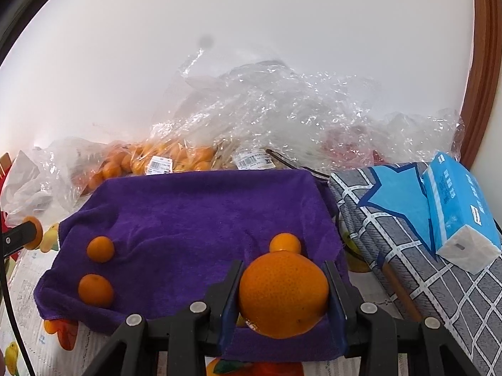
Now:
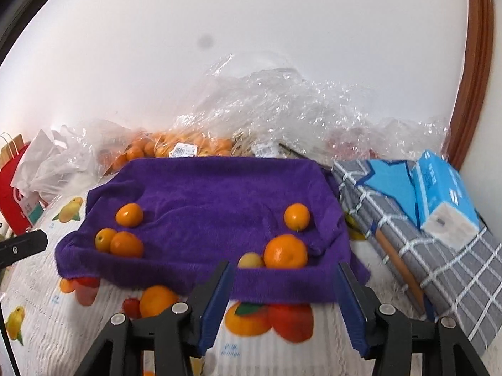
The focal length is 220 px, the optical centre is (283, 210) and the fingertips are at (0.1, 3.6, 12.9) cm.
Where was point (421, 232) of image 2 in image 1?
[436, 259]
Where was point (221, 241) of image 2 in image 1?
[198, 280]
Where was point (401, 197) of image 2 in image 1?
[412, 213]
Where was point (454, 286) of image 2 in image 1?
[471, 325]
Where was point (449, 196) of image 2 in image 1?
[471, 215]
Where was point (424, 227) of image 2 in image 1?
[439, 252]
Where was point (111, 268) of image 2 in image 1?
[83, 315]
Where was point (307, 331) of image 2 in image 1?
out of view
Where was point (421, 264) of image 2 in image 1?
[437, 309]
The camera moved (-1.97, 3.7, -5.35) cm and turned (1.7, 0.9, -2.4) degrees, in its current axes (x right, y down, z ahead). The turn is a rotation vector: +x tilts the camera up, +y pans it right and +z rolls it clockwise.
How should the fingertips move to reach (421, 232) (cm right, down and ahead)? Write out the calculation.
Same point in image 1: (436, 259)
Lens distortion: too large to triangulate
Depth: about 24.3 cm
Right of the camera: about 17.8 cm
Down from the camera: about 2.8 cm
From the fingertips = (right, down, depth) - fingertips = (17.8, 2.8, 24.3) - (0.1, 3.6, 12.9) = (17.7, -0.8, 11.4) cm
Between the fingers? no
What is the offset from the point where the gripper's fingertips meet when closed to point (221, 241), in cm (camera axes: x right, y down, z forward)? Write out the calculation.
Same point in image 1: (198, 280)
Lens distortion: too large to triangulate
Depth: about 25.1 cm
Right of the camera: about -7.3 cm
Down from the camera: about 3.6 cm
From the fingertips = (right, down, depth) - fingertips = (-7.3, 3.6, 25.1) - (0.1, 3.6, 12.9) = (-7.4, 0.0, 12.2) cm
Between the fingers? no
